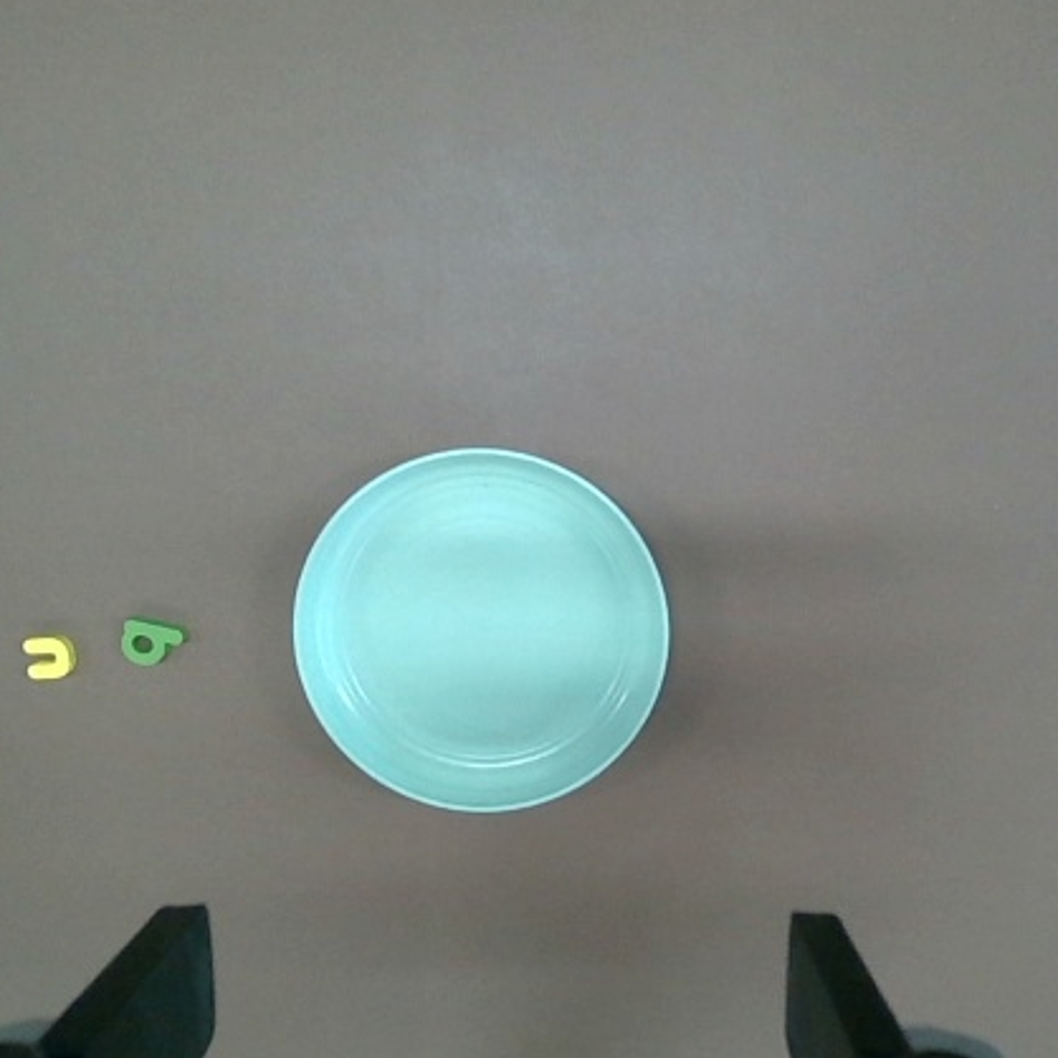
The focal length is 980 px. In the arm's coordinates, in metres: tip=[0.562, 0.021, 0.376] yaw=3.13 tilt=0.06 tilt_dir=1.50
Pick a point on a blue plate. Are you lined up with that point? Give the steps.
Blue plate: pixel (482, 626)
Spot straight below the gripper: (551, 569)
Offset right in the image ≈ -0.038 m
Offset up in the image ≈ -0.031 m
Image right, in the arm's axes = (cos(yaw), sin(yaw)) = (cos(3.13), sin(3.13)) = (-1.000, 0.012)
Image up, in the arm's axes = (-sin(yaw), cos(yaw)) = (-0.012, -1.000)
Move = offset right × image right + offset up × image up = -0.038 × (-1.000, 0.012) + (-0.031) × (-0.012, -1.000) = (0.038, 0.031) m
New position = tip + move = (0.562, 0.021) + (0.038, 0.031) = (0.600, 0.052) m
Distance to move = √(0.038² + 0.031²) = 0.049 m
Lined up (within 0.02 m)? 0.049 ≥ 0.02, so no
